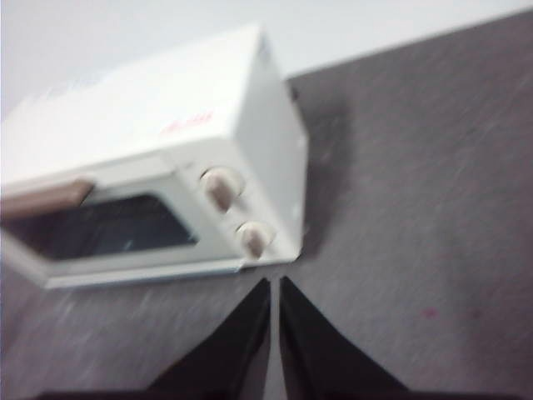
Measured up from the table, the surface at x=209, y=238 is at 0.079 meters.
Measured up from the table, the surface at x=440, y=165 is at 0.000 meters.
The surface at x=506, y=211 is 0.000 meters above the table.
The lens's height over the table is 0.346 meters.
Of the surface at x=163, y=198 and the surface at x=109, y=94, the surface at x=109, y=94 is higher.
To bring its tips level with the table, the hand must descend 0.244 meters.
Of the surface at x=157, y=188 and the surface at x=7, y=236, the surface at x=7, y=236 is lower.
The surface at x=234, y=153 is 0.184 meters above the table.
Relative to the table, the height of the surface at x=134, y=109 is 0.206 meters.
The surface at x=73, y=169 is 0.201 meters above the table.
